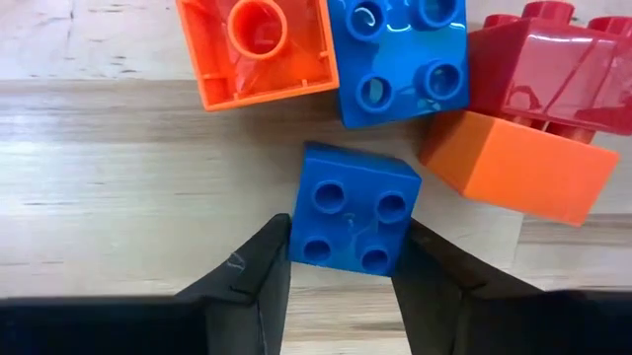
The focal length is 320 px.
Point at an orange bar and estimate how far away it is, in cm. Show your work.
Pixel: (516, 168)
Edge pixels: (504, 206), (527, 127)
Apparent span = √((527 − 504)² + (206 − 127)²) = 82 px
Actual span ≈ 1.8 cm
Depth = focal length × actual span / apparent span = 320 × 1.8 / 82 = 7.0 cm
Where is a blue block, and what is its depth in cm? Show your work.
Pixel: (358, 190)
Edge pixels: (296, 200), (409, 221)
Apparent span = √((409 − 296)² + (221 − 200)²) = 115 px
Actual span ≈ 3.1 cm
Depth = focal length × actual span / apparent span = 320 × 3.1 / 115 = 8.6 cm
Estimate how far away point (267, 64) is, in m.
0.072
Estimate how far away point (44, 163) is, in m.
0.099
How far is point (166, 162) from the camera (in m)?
0.100
